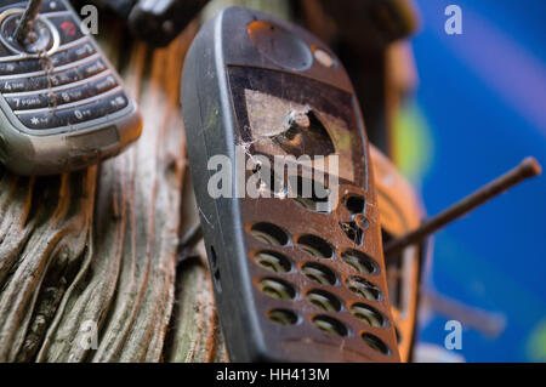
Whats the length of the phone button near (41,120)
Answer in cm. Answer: 1.4 cm
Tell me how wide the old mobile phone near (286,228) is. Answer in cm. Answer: 4.9 cm
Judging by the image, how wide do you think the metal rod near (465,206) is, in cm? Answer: 0.4 cm
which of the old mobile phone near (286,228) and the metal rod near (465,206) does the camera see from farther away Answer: the metal rod
